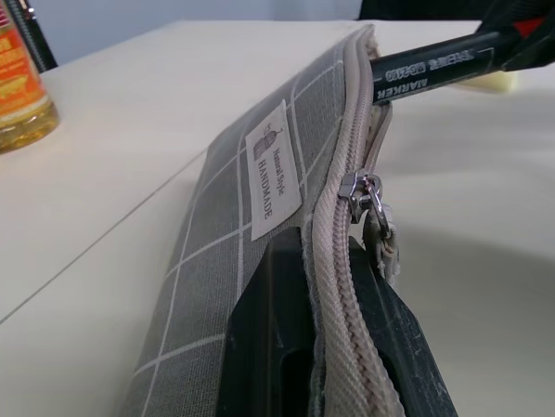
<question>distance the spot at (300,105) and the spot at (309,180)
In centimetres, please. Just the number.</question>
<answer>4.5</answer>
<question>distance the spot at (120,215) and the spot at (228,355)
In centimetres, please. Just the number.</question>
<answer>19.9</answer>
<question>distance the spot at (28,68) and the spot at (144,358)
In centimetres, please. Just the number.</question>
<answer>33.1</answer>
